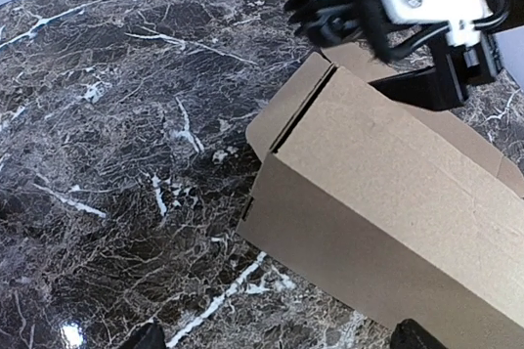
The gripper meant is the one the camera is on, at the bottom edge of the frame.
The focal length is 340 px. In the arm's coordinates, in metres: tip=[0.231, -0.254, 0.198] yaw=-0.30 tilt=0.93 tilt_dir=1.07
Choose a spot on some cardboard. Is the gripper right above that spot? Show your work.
Cardboard: at (368, 202)
Where the gripper would land: (223, 331)
Error right in the image ≈ 0.040 m
Error up in the image ≈ 0.053 m
Image right, in the arm's axes = (cos(yaw), sin(yaw)) = (cos(-0.30), sin(-0.30)) = (0.955, -0.296)
Image up, in the arm's axes = (-sin(yaw), cos(yaw)) = (0.296, 0.955)
Move = error right × image right + error up × image up = 0.040 × (0.955, -0.296) + 0.053 × (0.296, 0.955) = (0.054, 0.039) m
Goal = tip + move = (0.231, -0.254) + (0.054, 0.039) = (0.285, -0.215) m
Distance to move = √(0.054² + 0.039²) = 0.067 m
Lined up (within 0.02 m)? 0.067 ≥ 0.02, so no
